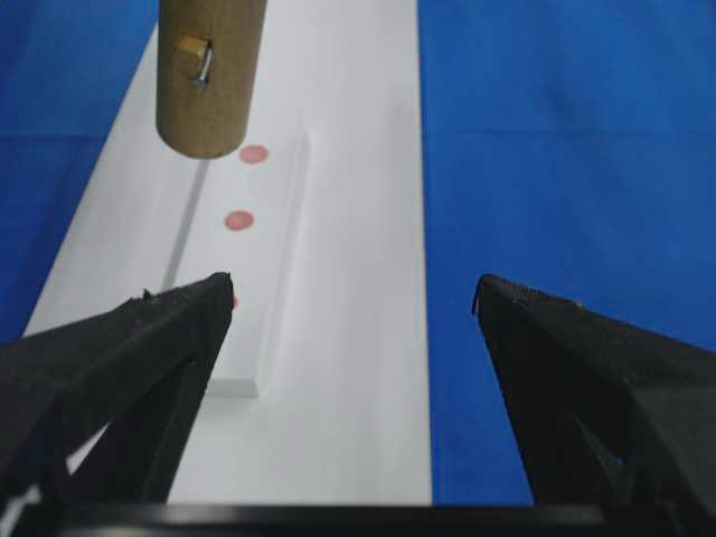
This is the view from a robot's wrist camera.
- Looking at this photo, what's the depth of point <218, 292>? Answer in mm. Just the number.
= 156
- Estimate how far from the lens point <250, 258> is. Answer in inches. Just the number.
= 15.6
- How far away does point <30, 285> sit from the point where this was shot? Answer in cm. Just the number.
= 41.5
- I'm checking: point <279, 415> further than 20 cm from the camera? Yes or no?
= yes
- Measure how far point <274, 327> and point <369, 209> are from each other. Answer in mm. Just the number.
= 109
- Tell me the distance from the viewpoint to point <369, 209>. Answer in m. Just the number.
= 0.444
